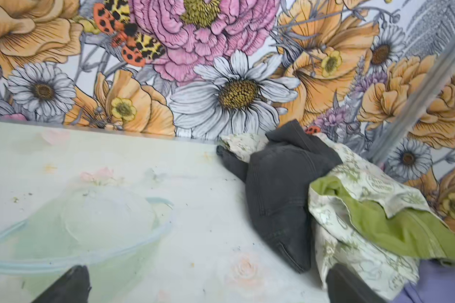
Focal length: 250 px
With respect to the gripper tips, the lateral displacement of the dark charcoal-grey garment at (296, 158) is 17.0 cm right.
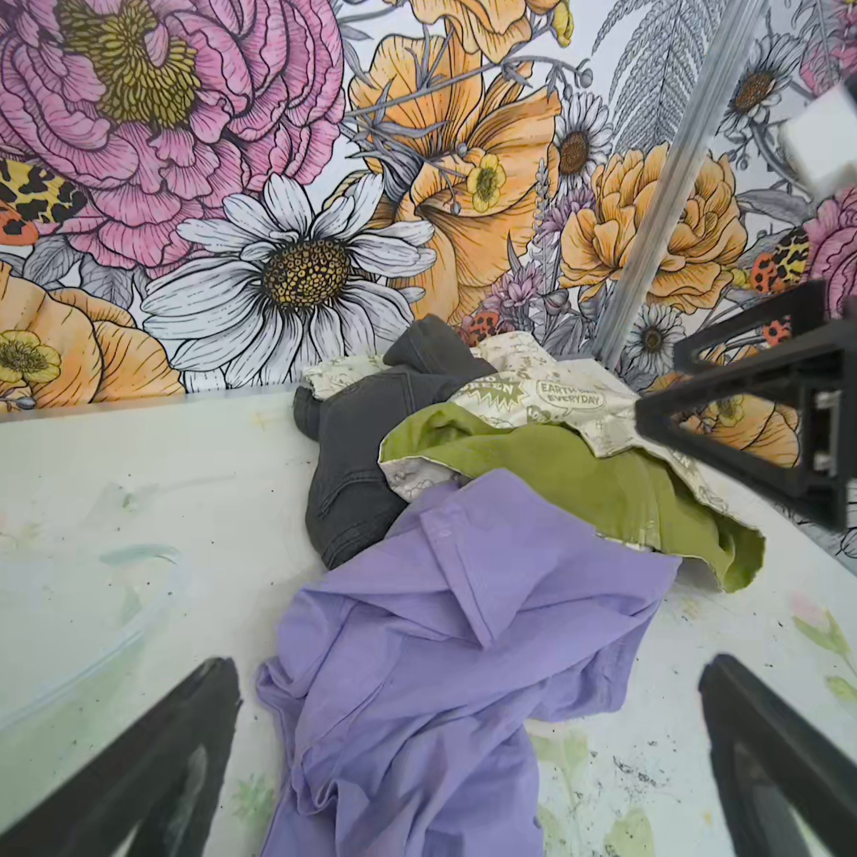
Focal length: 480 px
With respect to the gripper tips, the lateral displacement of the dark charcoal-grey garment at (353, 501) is 9.5 cm left.
